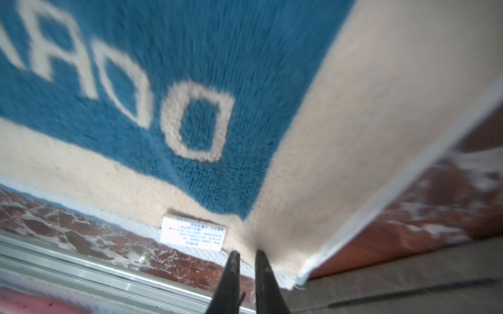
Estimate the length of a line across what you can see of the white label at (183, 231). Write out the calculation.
Real size ≈ 3.6 cm
Edge pixels: (161, 228), (224, 237)
Size in the image = √((224 − 161)² + (237 − 228)²) = 64 px
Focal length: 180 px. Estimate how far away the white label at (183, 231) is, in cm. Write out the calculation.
Distance = focal length × real size / size in the image = 180 × 3.6 / 64 = 10.1 cm
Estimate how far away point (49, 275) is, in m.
0.184
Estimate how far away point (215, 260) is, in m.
0.124
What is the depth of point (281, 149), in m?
0.071
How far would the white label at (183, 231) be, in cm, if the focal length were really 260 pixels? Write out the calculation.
Distance = focal length × real size / size in the image = 260 × 3.6 / 64 = 14.6 cm
